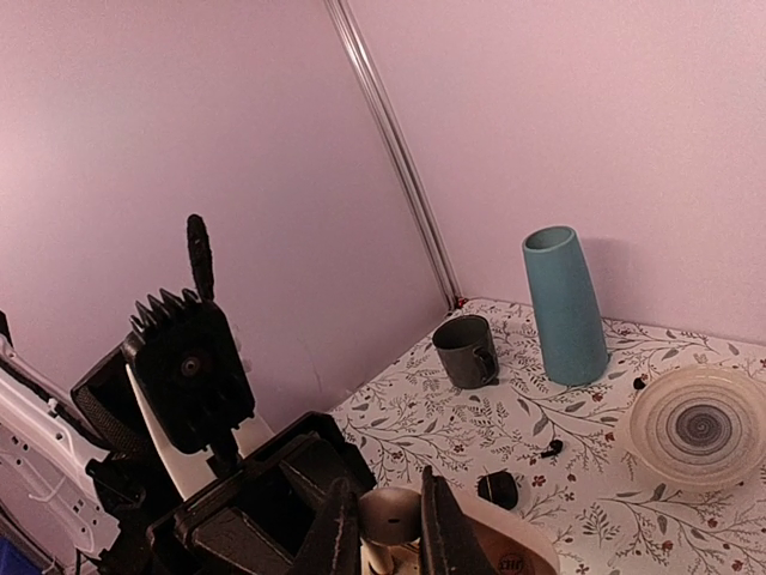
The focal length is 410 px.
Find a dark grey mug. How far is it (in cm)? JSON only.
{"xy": [467, 350], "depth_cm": 57.3}
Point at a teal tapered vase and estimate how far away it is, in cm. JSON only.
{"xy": [565, 306], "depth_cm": 47.3}
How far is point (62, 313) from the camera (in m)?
0.49
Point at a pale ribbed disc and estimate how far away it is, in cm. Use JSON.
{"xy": [700, 424], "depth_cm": 35.6}
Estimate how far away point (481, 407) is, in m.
0.57
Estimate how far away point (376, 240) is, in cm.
81.3
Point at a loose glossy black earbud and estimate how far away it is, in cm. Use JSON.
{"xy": [553, 451], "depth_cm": 44.0}
